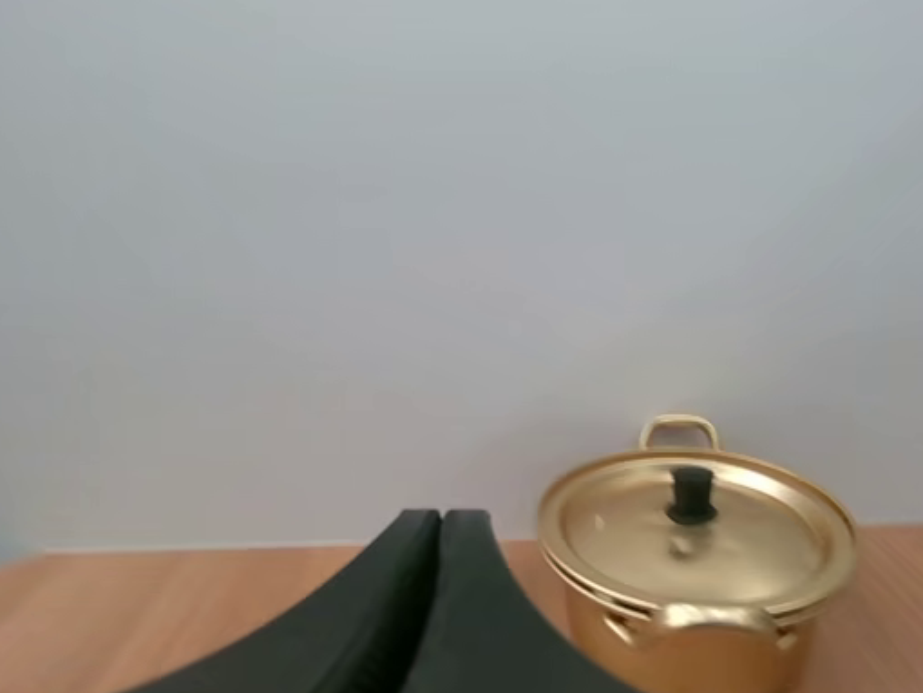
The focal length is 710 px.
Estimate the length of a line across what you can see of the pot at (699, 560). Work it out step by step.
Physical size ~ 16.2 cm
Opposite edges: (554, 483), (810, 637)
Size in the image = sqrt((810 - 554)**2 + (637 - 483)**2) = 299 px
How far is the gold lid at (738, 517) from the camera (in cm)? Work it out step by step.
Physical size ~ 17.0 cm
Opposite edges: (542, 504), (853, 525)
Size in the image = sqrt((853 - 542)**2 + (525 - 504)**2) = 312 px
Distance from the camera = focal length * physical size / size in the image = 710 * 17.0 / 312 = 38.7 cm
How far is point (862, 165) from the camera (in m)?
0.430
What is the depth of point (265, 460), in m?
0.485
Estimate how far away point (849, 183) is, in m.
0.433
